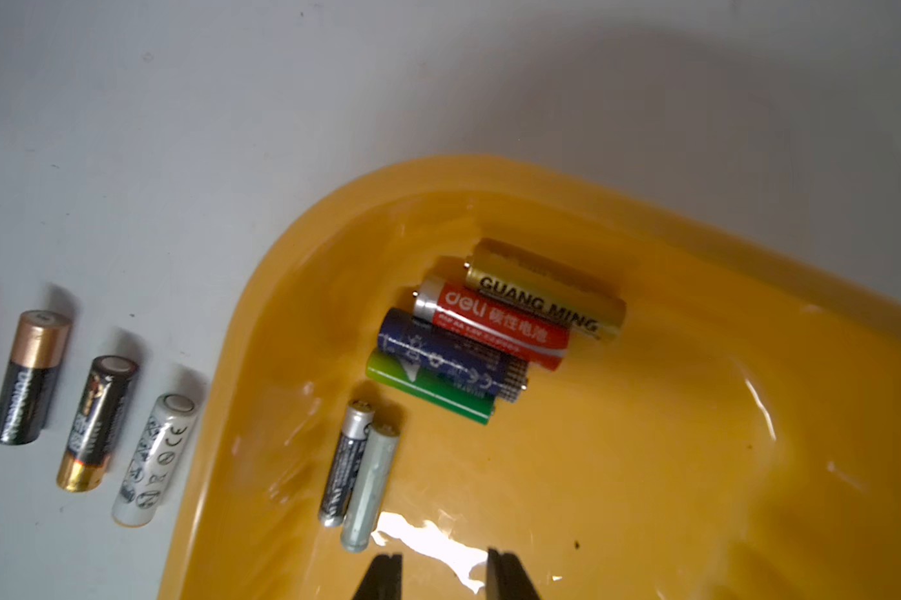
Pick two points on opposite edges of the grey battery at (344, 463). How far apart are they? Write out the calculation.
Actual size ≈ 4.4 cm
Endpoints: (327, 526), (363, 401)
Size in pixels = √((363 - 327)² + (526 - 401)²) = 130 px
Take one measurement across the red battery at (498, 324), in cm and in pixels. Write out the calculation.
Actual size ≈ 4.8 cm
Endpoints: (416, 293), (566, 351)
Size in pixels = √((566 - 416)² + (351 - 293)²) = 161 px
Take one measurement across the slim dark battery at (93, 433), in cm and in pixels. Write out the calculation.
Actual size ≈ 5.1 cm
Endpoints: (76, 491), (117, 355)
Size in pixels = √((117 - 76)² + (491 - 355)²) = 142 px
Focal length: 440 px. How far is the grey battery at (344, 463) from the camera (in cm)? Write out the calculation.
Depth = focal length · actual size / size in pixels = 440 · 4.4 / 130 = 14.9 cm
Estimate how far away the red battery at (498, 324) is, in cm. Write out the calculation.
Depth = focal length · actual size / size in pixels = 440 · 4.8 / 161 = 13.1 cm
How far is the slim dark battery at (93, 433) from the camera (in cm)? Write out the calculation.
Depth = focal length · actual size / size in pixels = 440 · 5.1 / 142 = 15.8 cm
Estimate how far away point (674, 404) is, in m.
0.137
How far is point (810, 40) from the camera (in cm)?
12.1
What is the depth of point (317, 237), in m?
0.084
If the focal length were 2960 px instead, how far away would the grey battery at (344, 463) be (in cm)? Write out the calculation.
Depth = focal length · actual size / size in pixels = 2960 · 4.4 / 130 = 100.2 cm
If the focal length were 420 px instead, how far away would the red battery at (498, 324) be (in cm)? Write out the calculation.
Depth = focal length · actual size / size in pixels = 420 · 4.8 / 161 = 12.5 cm
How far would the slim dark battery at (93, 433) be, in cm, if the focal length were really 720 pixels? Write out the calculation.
Depth = focal length · actual size / size in pixels = 720 · 5.1 / 142 = 25.9 cm
